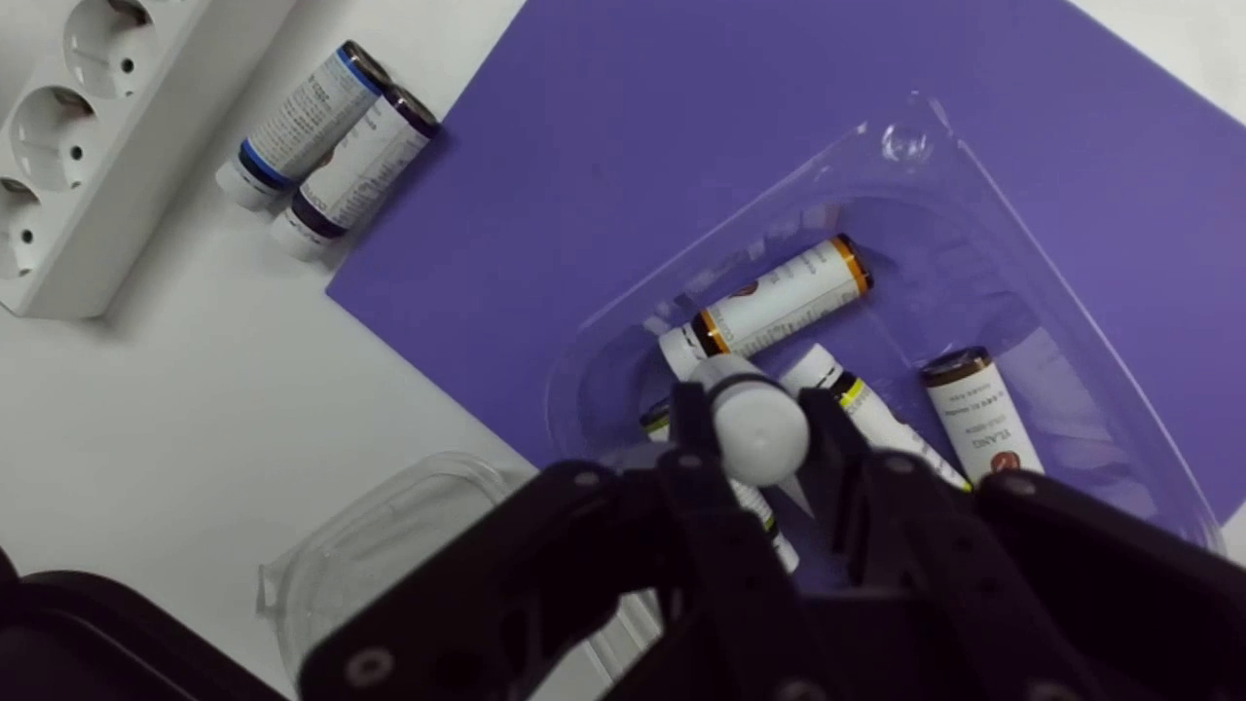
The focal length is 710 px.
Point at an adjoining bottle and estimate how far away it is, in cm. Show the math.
Position in the image: (824, 278)
Edge pixels: (669, 363), (860, 259)
Span in the image = sqrt((860 - 669)^2 + (363 - 259)^2) = 217 px
Actual span: about 7.7 cm
Distance = focal length * actual span / span in the image = 710 * 7.7 / 217 = 25.2 cm
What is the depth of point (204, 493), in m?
0.32
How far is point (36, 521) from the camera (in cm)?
33.4
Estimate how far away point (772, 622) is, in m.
0.08
